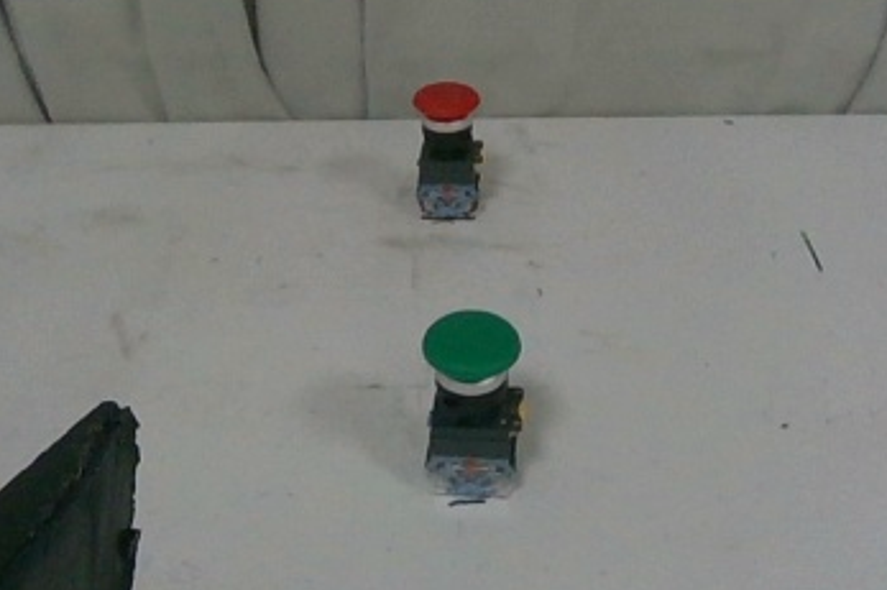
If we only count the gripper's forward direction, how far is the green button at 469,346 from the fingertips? Approx. 0.234 meters.
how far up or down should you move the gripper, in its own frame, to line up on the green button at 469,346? Down: 0.184 meters.
